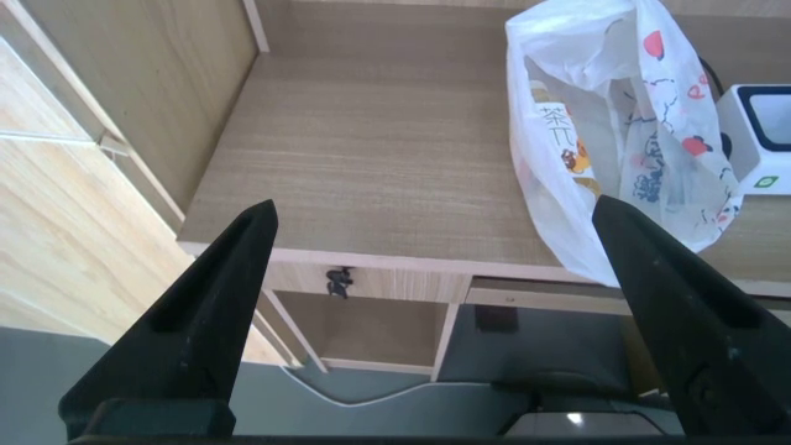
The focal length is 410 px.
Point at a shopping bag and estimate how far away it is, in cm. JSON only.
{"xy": [618, 124], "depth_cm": 51.2}
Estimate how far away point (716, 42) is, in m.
0.626
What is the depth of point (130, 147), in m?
0.376
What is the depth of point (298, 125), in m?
0.514
